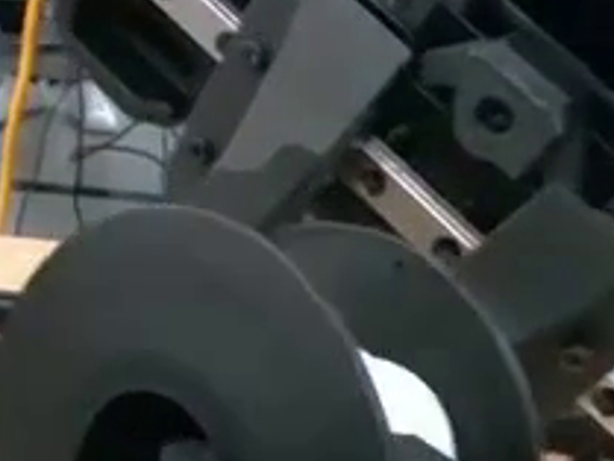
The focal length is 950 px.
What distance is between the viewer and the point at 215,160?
167 mm

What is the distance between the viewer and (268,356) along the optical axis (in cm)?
10.1

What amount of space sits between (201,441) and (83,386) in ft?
0.057

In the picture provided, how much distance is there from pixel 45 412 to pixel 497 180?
97mm

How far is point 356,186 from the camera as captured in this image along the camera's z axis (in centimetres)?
18.0

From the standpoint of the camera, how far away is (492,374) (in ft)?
0.419

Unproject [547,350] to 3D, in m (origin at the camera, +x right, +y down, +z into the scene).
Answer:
(0.040, 0.020, 0.162)

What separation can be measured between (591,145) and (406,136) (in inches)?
1.32

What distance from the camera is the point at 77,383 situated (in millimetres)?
110

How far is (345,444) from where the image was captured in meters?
0.096

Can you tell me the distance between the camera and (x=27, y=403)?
0.114m

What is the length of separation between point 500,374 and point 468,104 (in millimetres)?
63

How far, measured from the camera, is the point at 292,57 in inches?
6.65

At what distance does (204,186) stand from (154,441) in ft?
0.196

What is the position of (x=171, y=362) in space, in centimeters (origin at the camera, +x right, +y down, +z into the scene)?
(-1.5, 1.5, 10.5)

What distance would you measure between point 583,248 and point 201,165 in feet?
0.213

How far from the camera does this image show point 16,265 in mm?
630

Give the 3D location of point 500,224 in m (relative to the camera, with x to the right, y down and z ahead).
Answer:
(0.032, -0.001, 0.165)
